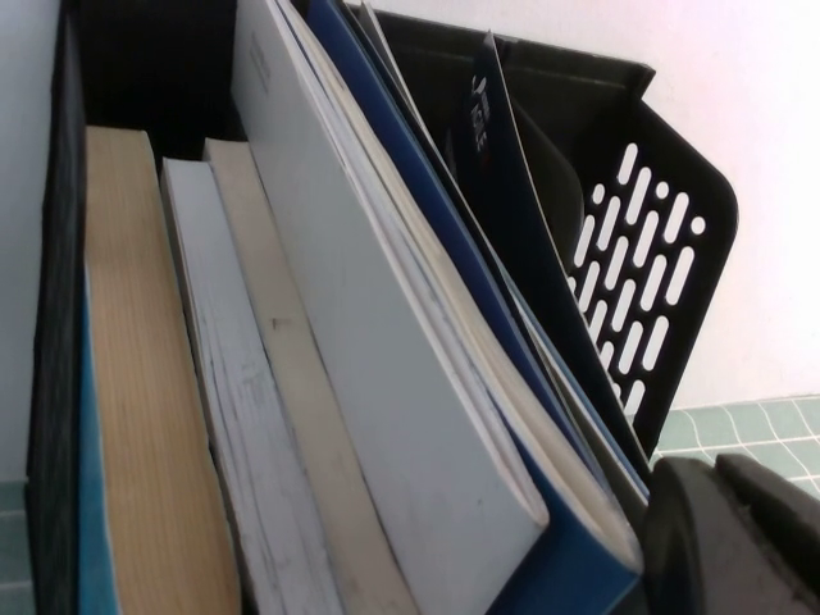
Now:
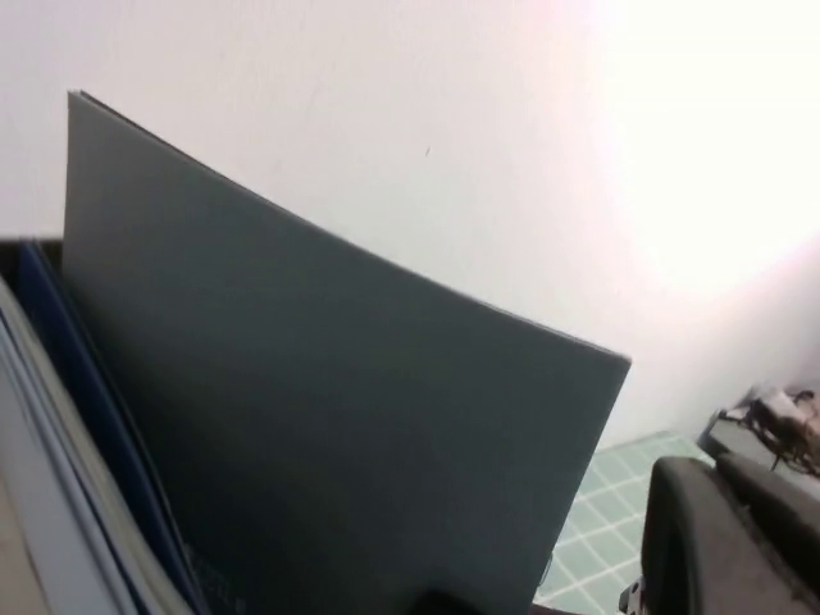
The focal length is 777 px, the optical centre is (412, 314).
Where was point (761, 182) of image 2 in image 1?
out of view
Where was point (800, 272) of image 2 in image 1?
out of view
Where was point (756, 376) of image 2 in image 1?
out of view
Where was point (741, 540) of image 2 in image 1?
on the gripper
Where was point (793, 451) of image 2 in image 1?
out of view
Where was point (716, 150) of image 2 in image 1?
out of view
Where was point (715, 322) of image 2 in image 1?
out of view
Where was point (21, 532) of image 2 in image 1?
[298, 323]
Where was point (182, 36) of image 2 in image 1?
out of view
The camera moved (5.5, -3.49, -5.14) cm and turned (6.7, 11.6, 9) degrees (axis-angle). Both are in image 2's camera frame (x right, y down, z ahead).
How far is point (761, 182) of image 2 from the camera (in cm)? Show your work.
Match in image 1: out of view, so can't triangulate
Depth by eye ≈ 89.7 cm
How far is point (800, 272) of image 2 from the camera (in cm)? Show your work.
Match in image 1: out of view, so can't triangulate
Depth by eye ≈ 113.1 cm
